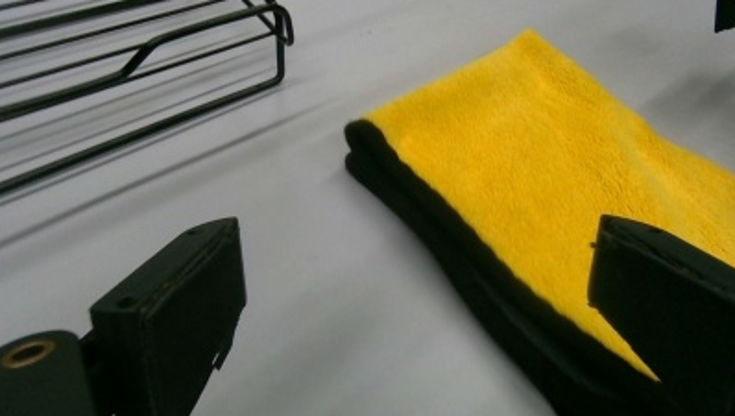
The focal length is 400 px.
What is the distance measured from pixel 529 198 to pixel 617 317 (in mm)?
99

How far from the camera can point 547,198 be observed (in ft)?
0.586

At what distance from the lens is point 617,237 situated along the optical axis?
0.083 meters

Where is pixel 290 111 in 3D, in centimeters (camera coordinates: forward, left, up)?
(21.4, 4.1, 5.1)

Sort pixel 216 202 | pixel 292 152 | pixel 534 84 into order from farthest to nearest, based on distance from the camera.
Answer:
pixel 534 84 → pixel 292 152 → pixel 216 202

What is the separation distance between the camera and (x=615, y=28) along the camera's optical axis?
0.983 feet

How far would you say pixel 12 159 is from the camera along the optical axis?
0.180m

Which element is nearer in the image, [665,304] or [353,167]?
[665,304]

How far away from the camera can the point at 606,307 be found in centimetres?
8.7

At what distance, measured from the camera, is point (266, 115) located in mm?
211

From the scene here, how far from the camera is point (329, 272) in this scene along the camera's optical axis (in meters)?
0.165

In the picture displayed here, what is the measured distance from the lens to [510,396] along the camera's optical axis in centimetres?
14.5

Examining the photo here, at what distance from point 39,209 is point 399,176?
0.151 meters

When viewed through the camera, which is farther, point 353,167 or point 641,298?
point 353,167

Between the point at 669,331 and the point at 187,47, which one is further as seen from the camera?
the point at 187,47

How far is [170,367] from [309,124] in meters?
0.161

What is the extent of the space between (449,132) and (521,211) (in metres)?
0.052

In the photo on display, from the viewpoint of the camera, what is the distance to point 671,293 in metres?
0.071

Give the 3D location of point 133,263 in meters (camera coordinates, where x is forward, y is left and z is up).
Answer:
(0.159, 0.092, -0.022)

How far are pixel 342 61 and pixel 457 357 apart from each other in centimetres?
17.8

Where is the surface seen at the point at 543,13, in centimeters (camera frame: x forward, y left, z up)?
(30.1, -13.4, 14.7)

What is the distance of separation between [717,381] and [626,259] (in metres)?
0.025

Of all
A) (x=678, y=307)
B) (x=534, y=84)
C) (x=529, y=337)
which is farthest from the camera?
(x=534, y=84)
